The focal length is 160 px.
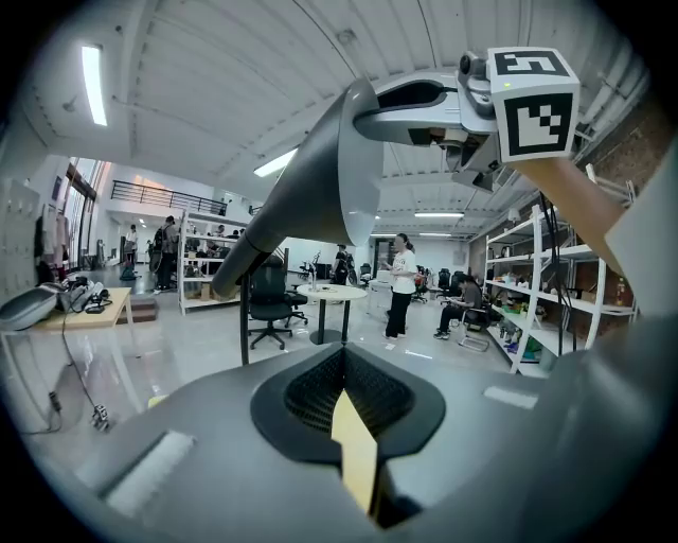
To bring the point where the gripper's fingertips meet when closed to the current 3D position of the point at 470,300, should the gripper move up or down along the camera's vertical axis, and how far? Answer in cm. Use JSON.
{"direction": "down", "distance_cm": 58.9}

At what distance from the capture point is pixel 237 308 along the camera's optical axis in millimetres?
3747

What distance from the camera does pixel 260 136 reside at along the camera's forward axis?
2278 mm

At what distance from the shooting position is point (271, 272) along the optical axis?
274.9 centimetres

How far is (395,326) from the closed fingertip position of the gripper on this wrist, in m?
3.328

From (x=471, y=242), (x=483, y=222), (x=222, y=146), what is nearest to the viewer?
(x=222, y=146)

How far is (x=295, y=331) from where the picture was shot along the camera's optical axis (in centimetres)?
298.5

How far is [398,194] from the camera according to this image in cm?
457.7

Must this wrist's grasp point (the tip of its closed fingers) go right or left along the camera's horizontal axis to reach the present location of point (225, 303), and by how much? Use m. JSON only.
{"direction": "left", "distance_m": 3.272}

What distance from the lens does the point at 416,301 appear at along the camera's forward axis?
644.0 cm

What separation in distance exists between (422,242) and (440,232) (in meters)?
0.896

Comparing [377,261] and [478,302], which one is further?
[377,261]

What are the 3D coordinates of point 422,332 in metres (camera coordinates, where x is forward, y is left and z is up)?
(3.325, -1.833, -1.503)

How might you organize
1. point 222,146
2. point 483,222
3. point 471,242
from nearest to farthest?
point 222,146, point 483,222, point 471,242

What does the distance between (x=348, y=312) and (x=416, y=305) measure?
13.137ft

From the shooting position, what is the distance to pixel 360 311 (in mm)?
4689

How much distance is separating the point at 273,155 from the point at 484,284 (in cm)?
615.6

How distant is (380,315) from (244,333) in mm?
4538

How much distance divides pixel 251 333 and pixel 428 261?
7115 mm

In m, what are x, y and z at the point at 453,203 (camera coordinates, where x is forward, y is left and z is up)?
(4.468, -3.674, 2.119)

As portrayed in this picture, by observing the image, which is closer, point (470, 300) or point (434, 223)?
point (470, 300)

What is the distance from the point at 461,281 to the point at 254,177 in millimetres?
5746

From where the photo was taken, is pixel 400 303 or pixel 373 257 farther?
pixel 373 257

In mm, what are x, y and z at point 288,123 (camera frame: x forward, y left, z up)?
(1940, 840, 2249)

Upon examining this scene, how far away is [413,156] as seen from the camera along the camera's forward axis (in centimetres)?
267.6

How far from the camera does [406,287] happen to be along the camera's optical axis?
292.8cm

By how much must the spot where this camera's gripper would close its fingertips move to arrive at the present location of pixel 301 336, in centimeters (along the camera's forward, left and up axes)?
(270.4, 77.6, -124.8)
